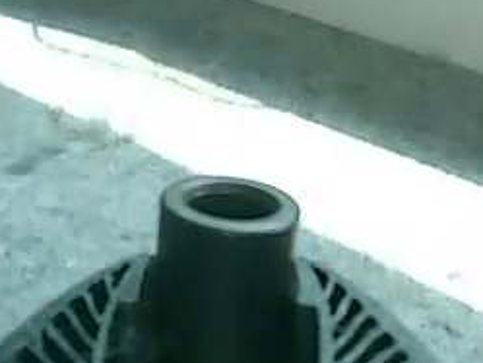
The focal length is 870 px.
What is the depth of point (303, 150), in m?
0.416
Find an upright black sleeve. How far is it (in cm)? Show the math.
Position in the image: (224, 296)
Edges: (142, 322), (297, 322)
Size in pixels = 297 - 142 = 155 px
True size ≈ 2.0 cm
Depth = focal length · true size / size in pixels = 870 · 2.0 / 155 = 11.2 cm
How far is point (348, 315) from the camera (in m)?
0.111
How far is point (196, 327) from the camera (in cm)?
11.0
